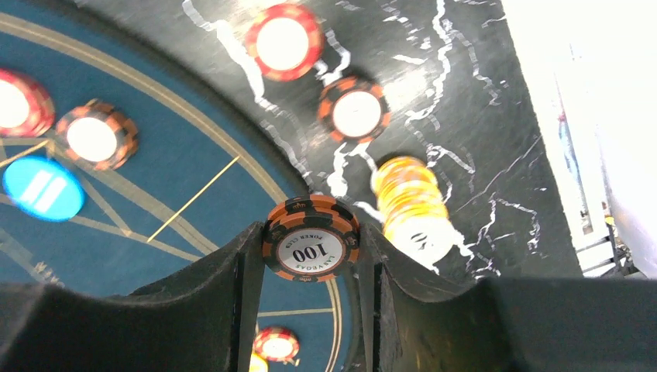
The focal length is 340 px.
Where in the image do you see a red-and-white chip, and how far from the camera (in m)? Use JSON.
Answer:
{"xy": [283, 43], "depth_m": 0.189}

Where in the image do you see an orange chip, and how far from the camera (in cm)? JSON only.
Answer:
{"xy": [356, 111], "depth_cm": 19.9}

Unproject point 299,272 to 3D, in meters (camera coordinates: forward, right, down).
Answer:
(0.140, -0.012, 0.035)

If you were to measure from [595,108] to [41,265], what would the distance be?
45.5 centimetres

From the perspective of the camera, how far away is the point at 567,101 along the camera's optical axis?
239mm

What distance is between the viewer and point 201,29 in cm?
19.5

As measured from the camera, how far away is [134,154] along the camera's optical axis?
22.9cm

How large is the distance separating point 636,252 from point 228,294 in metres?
0.38

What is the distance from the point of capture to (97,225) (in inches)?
10.20

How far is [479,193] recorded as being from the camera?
25.2cm

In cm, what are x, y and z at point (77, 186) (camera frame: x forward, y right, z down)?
(23.6, -17.9, -0.2)

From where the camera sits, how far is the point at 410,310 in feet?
0.20

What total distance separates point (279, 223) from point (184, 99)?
0.429 ft

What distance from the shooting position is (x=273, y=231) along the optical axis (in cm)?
12.7

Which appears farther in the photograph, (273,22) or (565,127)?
(565,127)

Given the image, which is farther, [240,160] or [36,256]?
[36,256]

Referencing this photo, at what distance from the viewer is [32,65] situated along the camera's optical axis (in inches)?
7.88

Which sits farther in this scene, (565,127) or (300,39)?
(565,127)

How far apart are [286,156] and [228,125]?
0.04 m
